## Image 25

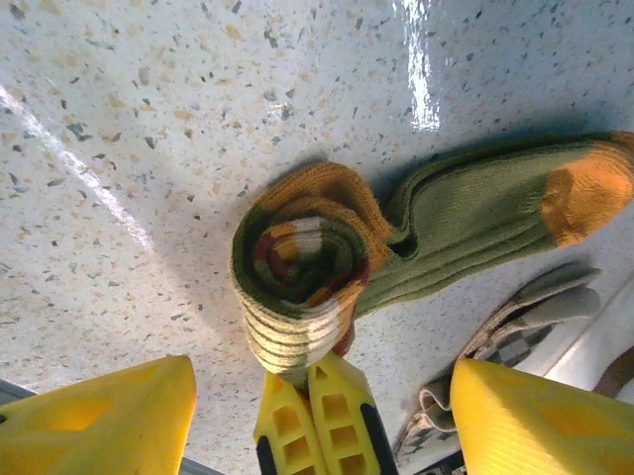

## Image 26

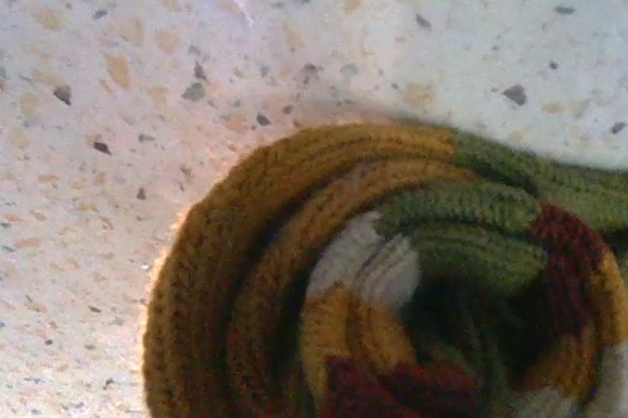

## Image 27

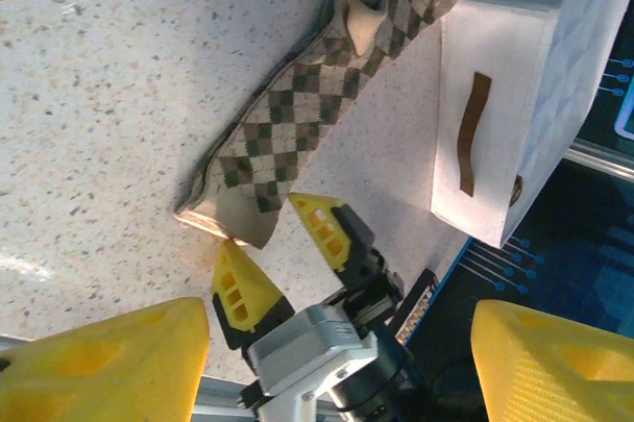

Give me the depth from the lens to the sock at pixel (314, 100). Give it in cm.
~29.3 cm
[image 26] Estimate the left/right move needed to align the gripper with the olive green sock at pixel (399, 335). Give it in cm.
0.1 cm left
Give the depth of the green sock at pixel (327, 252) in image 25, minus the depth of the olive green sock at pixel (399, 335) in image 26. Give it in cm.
5.9 cm
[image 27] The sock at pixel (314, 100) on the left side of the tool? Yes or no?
yes
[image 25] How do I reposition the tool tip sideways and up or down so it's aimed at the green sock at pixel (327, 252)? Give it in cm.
0.1 cm right, 1.0 cm up
